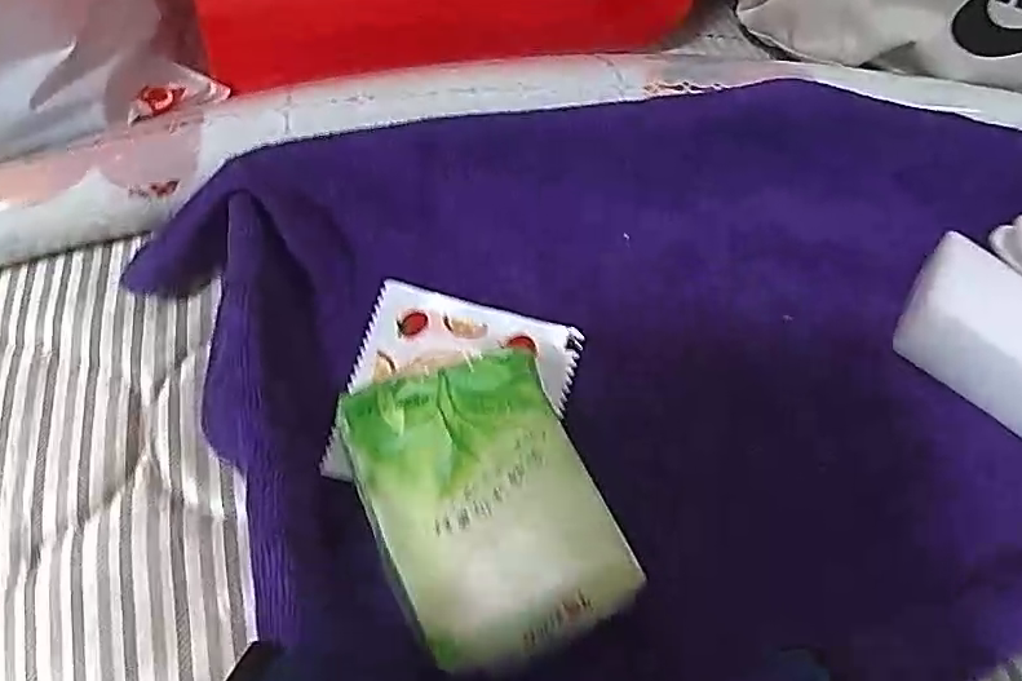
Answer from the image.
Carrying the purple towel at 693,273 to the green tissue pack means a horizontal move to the left in the frame.
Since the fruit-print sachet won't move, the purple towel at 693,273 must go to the left in the image to meet it.
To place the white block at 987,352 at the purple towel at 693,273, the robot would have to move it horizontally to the left in the image.
